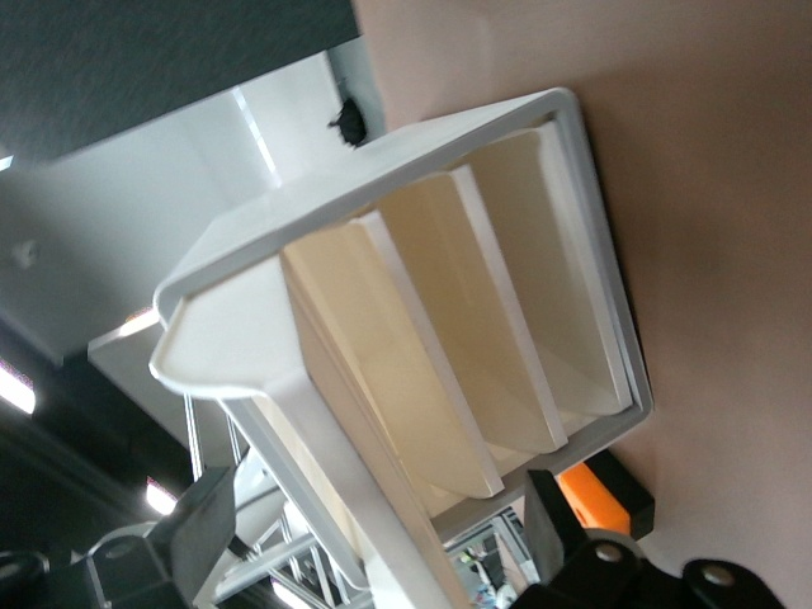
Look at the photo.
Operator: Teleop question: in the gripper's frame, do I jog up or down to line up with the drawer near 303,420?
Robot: up
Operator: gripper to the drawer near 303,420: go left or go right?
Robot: left
